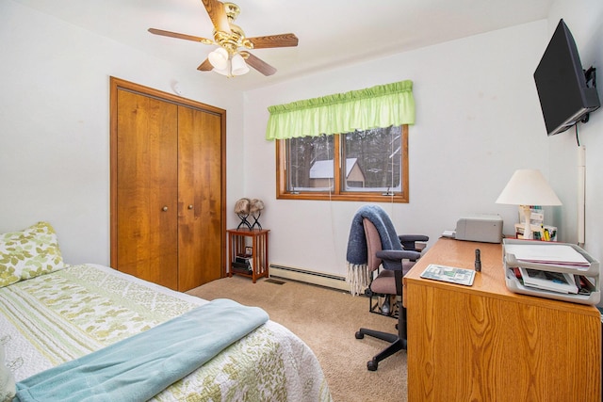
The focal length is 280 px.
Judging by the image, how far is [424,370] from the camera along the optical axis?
1.24 m

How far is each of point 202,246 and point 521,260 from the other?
3047 mm

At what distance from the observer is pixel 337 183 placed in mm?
3203

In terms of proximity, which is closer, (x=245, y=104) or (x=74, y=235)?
(x=74, y=235)

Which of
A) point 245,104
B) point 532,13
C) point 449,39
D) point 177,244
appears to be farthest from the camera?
point 245,104

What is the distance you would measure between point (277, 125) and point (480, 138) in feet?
7.23

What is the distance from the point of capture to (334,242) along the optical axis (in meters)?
3.19

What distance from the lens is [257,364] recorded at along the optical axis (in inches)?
39.4

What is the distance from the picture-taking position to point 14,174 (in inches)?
77.5

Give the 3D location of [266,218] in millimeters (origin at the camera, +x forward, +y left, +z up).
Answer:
(3703, 475, -240)

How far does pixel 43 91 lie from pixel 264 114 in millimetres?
2187

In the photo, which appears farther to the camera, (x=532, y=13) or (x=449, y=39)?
(x=449, y=39)

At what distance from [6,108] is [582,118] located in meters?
3.63

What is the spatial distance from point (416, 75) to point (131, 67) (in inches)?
108

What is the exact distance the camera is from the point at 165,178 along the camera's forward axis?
2.90 meters

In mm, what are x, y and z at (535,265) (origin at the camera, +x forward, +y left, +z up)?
(1066, -906, -248)

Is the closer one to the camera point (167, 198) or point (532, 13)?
point (532, 13)

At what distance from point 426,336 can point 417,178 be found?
1807 millimetres

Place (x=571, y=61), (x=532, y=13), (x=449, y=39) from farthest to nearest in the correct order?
(x=449, y=39), (x=532, y=13), (x=571, y=61)

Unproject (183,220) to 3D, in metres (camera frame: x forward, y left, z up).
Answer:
(3.09, 1.32, -0.22)

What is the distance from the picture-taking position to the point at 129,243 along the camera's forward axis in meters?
2.63

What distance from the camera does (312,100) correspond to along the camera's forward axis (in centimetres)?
322

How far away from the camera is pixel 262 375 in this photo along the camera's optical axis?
3.30 feet
